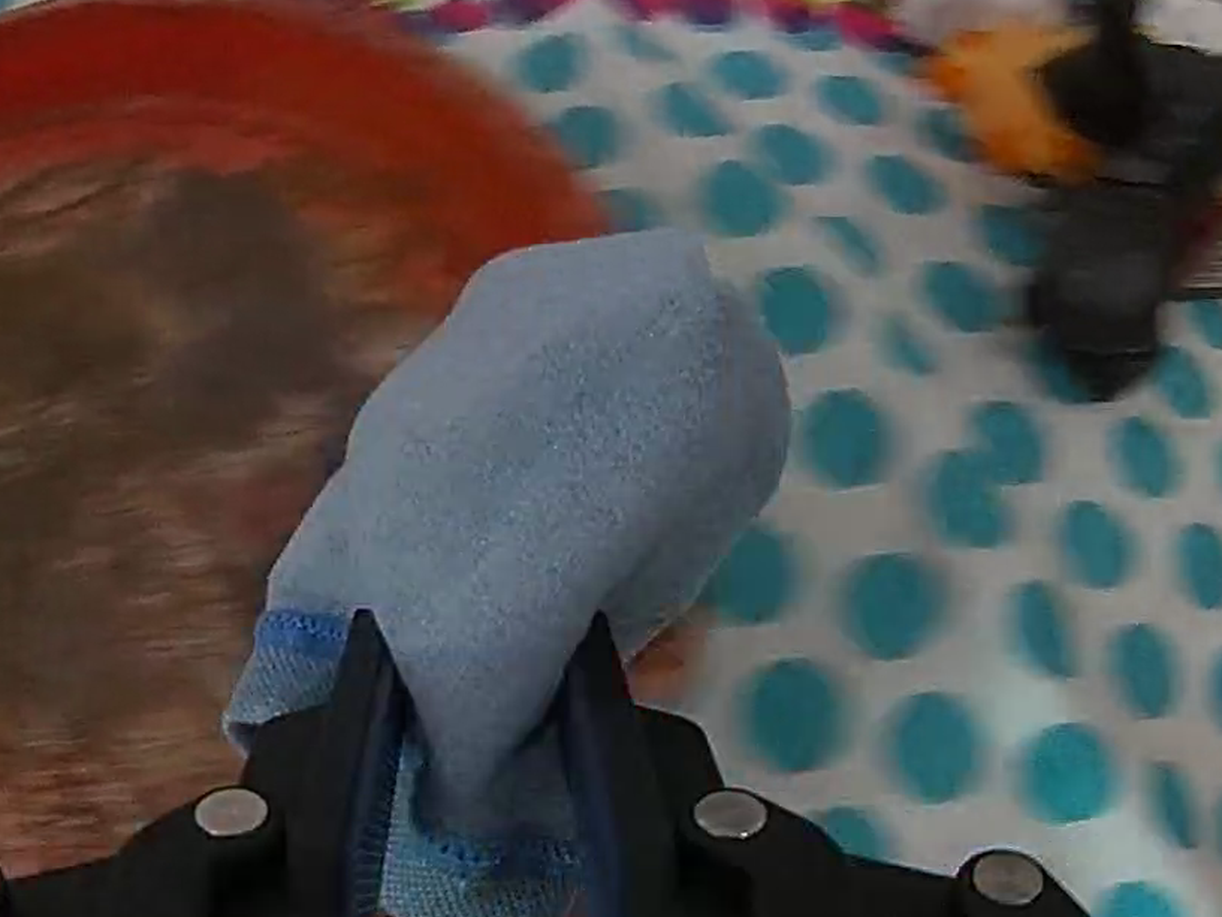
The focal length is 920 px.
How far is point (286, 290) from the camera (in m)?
0.232
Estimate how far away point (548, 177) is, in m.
0.198
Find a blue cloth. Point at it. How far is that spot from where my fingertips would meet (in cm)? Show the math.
Where the fingertips would meet: pixel (474, 630), depth ≈ 13.1 cm
Blue cloth: pixel (570, 455), depth ≈ 10.3 cm
Forward = object depth - fingertip depth = 10.3 - 13.1 = -2.8 cm
Right of the fingertips ≈ 1.1 cm
Down from the fingertips ≈ -2.7 cm
Straight-line distance = √(forward² + right² + down²) = √((-2.8)² + 1.1² + (-2.7)²) = 4.0 cm
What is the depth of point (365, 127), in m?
0.248
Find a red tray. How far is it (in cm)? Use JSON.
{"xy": [14, 97], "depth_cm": 26.7}
